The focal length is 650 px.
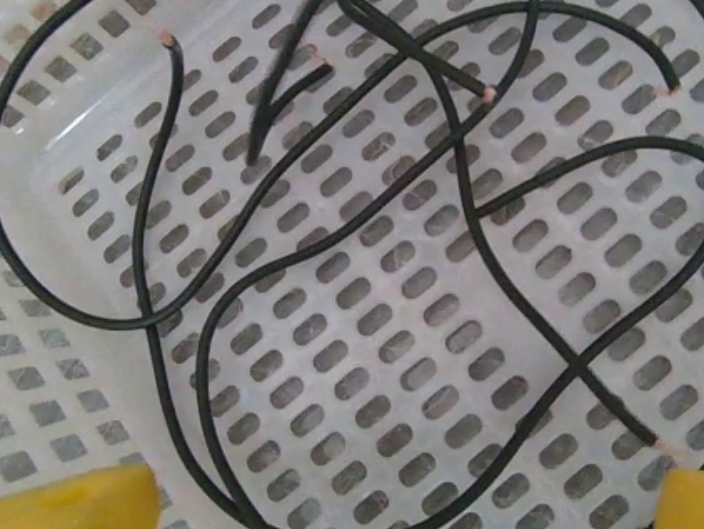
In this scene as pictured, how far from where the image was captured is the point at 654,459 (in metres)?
0.158

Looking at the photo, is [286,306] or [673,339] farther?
[286,306]

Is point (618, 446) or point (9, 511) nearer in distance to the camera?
point (9, 511)

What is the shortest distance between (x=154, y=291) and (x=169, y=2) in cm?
8.7

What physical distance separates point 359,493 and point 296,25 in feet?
0.440

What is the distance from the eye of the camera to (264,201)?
0.192 m

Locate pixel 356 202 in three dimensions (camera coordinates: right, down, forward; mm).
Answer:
(1, -18, 186)

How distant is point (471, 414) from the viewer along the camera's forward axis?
0.556ft

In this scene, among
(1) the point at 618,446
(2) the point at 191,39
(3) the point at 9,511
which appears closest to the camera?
(3) the point at 9,511

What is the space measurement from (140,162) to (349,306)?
79 mm

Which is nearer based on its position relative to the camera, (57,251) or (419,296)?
(419,296)

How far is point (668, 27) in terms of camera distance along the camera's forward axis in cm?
17.2

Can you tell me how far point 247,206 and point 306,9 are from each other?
61mm

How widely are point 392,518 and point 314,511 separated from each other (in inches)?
0.83

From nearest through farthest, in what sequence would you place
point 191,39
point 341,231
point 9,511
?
1. point 9,511
2. point 341,231
3. point 191,39

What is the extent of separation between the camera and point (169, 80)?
0.204 meters

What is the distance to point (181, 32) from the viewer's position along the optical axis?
20.3 cm

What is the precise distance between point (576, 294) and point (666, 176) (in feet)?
0.131

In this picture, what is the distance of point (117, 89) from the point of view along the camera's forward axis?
8.09 inches

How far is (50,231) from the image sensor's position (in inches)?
8.04

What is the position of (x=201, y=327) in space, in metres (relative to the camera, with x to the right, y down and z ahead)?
(-0.043, 0.018, 0.191)

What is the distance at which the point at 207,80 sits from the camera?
201 millimetres

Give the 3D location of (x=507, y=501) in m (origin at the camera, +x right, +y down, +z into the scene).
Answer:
(0.040, 0.061, 0.164)
